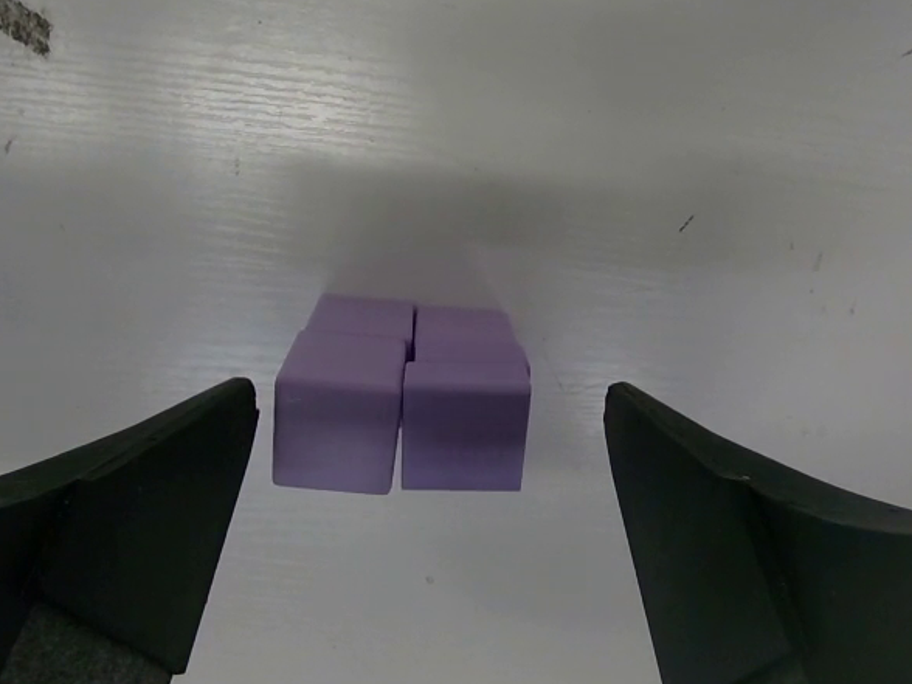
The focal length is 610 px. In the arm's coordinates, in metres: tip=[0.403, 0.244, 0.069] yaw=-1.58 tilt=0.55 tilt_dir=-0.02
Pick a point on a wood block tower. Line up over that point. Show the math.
Wood block tower: at (404, 399)
Spot straight below the gripper: (427, 394)
Offset right in the picture ≈ -0.005 m
Offset up in the picture ≈ 0.003 m
Picture right, in the arm's axes = (cos(yaw), sin(yaw)) = (cos(-1.58), sin(-1.58)) = (-0.009, -1.000)
Picture up, in the arm's axes = (-sin(yaw), cos(yaw)) = (1.000, -0.009)
Move = offset right × picture right + offset up × picture up = -0.005 × (-0.009, -1.000) + 0.003 × (1.000, -0.009) = (0.003, 0.005) m
Target = tip + move = (0.403, 0.244) + (0.003, 0.005) = (0.406, 0.249) m
Length of the move = √(0.003² + 0.005²) = 0.006 m
Already lined up (within 0.02 m)? 0.006 < 0.02, so yes
